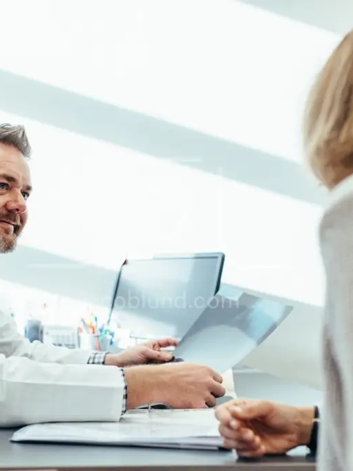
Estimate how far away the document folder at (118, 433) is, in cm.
97.0
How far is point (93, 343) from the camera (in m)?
2.191
